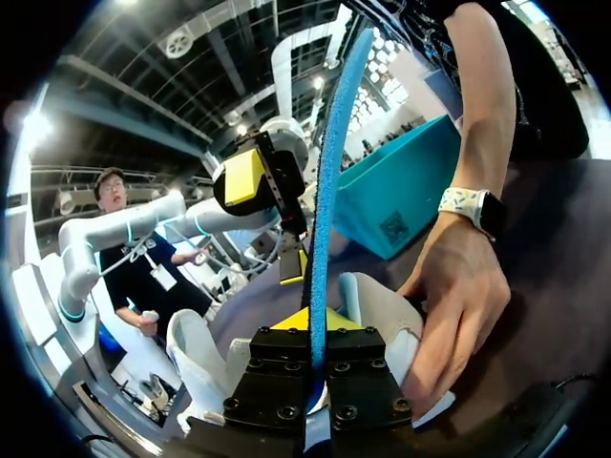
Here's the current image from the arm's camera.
Is point column 251, row 98 farther from the camera than point column 329, row 267, or is it the other way around?

point column 251, row 98

Give the 3D distance separating point column 251, row 98 and point column 386, row 158.

7109mm

What distance is point column 386, row 158 from the camera at?

287mm

Point column 404, row 204 — depth?

304mm

Estimate the camera's range to point column 399, row 74.

4311mm

